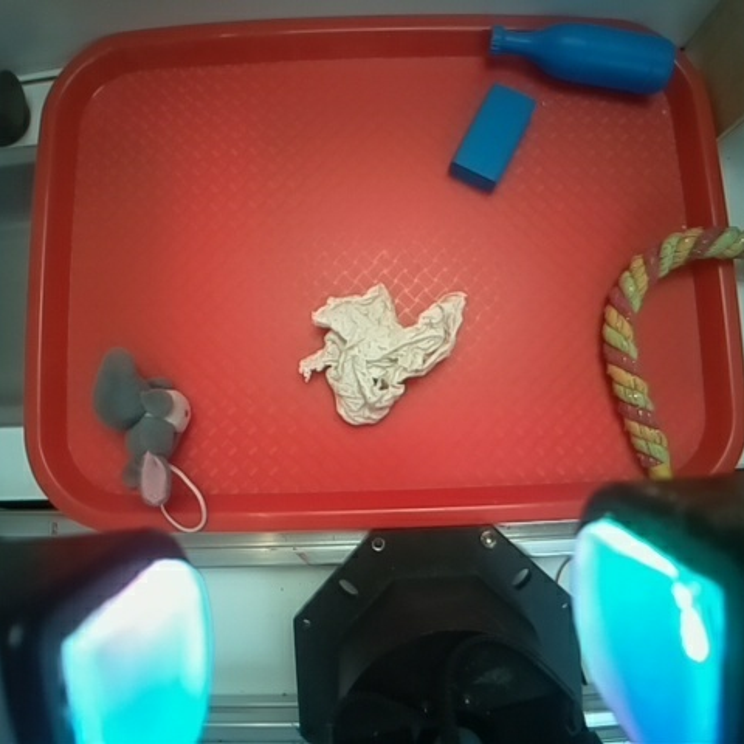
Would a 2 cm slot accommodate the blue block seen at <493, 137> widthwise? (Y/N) N
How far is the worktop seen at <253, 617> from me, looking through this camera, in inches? 11.2 in
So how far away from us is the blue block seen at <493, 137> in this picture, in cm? 30.0 cm
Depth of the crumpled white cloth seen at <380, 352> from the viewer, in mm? 275 mm
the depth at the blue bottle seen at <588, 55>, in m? 0.291 m
